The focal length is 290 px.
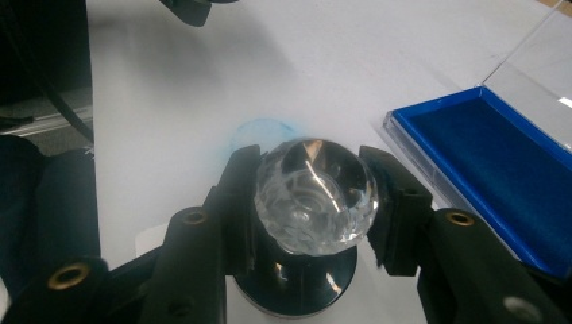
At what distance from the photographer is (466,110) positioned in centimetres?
20.4

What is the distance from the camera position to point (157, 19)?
0.288 meters

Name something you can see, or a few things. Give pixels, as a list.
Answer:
- clear faceted knob (315, 196)

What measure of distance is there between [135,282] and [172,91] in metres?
0.188

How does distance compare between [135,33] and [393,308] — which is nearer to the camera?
[393,308]

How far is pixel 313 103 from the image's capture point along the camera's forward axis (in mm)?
222

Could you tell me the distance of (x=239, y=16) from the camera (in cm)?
29.8

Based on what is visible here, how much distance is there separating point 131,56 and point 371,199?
250 mm

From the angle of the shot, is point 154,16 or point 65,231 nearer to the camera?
point 65,231

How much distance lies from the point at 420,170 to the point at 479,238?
0.130m

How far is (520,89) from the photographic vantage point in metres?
0.244

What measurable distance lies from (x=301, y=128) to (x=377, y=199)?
127 millimetres

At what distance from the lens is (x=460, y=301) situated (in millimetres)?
54

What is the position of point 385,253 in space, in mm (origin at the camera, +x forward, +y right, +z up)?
(82, 28, -25)

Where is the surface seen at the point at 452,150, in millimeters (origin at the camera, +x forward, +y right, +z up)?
(180, 104, 8)

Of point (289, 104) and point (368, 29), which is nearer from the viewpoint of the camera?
point (289, 104)

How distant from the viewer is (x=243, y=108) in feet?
0.707

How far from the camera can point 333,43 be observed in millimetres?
274
